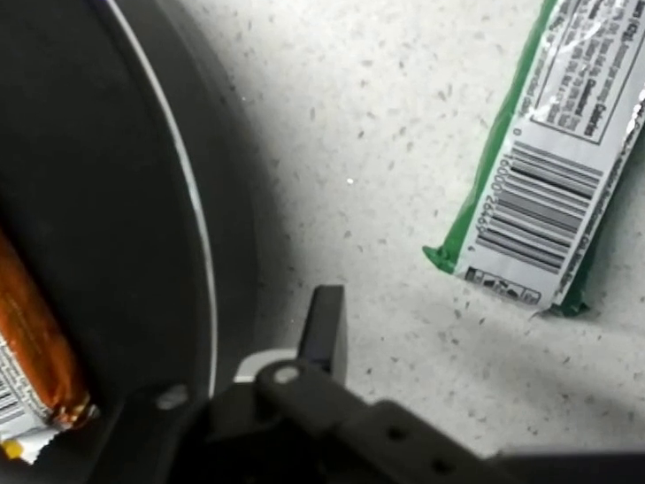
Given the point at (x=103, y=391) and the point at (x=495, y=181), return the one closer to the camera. The point at (x=495, y=181)
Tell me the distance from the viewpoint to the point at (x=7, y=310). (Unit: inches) 10.0 inches
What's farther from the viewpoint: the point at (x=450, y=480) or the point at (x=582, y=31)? The point at (x=582, y=31)
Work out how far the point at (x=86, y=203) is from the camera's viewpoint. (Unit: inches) 10.0 inches
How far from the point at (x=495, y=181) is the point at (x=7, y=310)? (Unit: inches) 7.3 inches
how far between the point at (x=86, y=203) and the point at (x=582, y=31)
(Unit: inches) 7.3 inches
